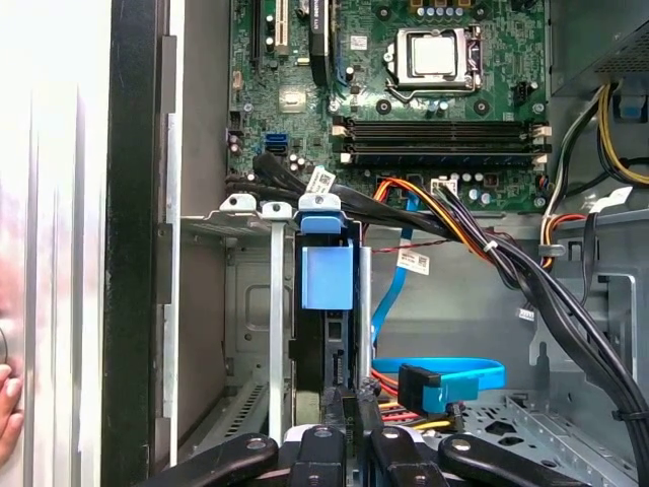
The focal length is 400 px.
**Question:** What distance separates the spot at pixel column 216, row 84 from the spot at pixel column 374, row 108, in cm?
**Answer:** 11.8 cm

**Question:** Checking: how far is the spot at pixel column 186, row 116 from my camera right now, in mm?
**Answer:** 227 mm

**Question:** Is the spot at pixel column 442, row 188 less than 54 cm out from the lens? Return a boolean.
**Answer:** true

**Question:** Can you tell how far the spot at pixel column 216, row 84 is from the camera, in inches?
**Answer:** 11.2 in

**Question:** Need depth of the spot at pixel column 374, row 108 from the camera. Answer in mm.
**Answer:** 309 mm

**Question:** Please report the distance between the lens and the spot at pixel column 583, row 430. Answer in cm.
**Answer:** 26.2 cm

